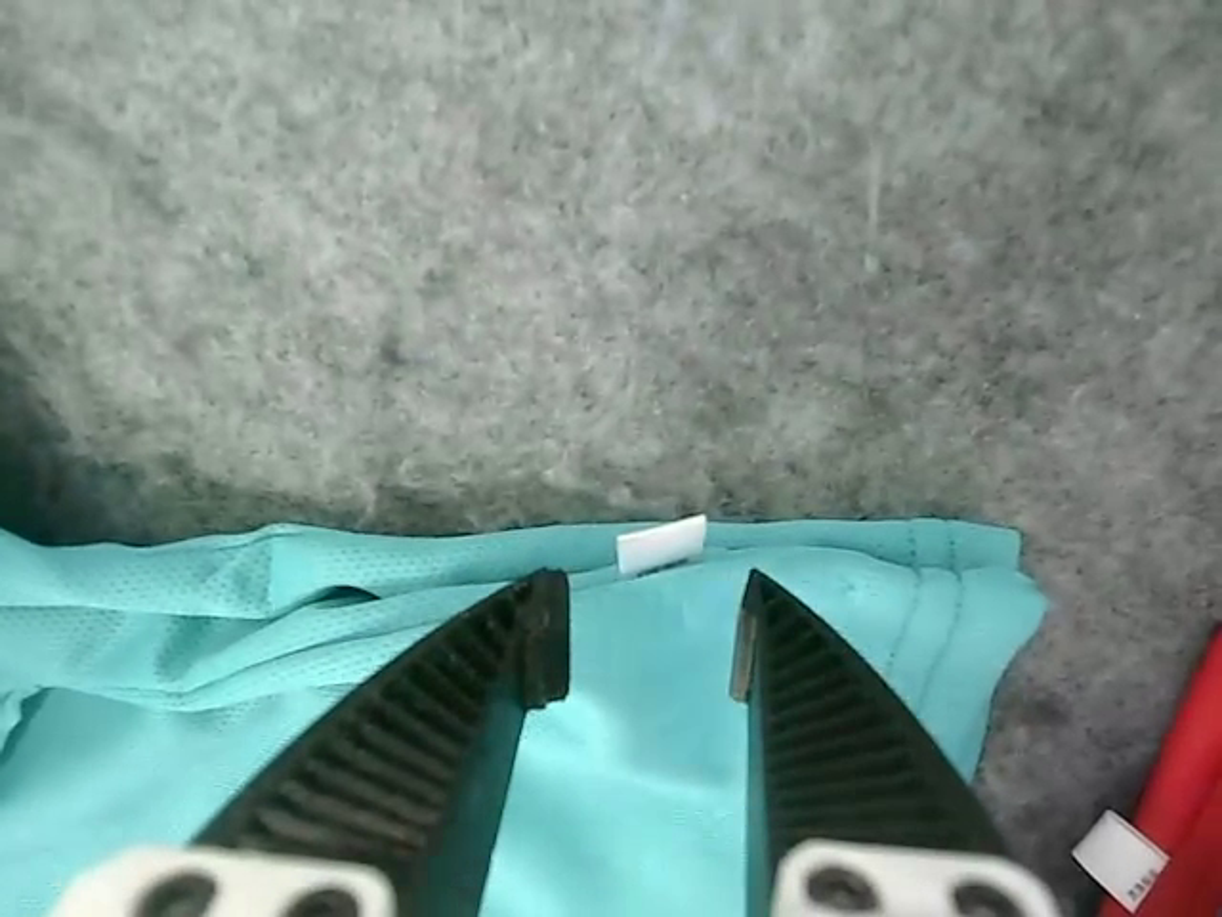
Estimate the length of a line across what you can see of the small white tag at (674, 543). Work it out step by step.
Real size ≈ 1.6 cm
Edges: (617, 558), (706, 535)
Size in pixels = √((706 − 617)² + (558 − 535)²) = 92 px
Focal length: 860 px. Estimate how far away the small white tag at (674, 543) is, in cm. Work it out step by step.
Depth = focal length × real size ÷ size in pixels = 860 × 1.6 ÷ 92 = 15.0 cm
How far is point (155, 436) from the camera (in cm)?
14.7
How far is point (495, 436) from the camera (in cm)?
14.8
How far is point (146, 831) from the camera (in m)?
0.169
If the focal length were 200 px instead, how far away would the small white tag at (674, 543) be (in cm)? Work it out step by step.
Depth = focal length × real size ÷ size in pixels = 200 × 1.6 ÷ 92 = 3.5 cm
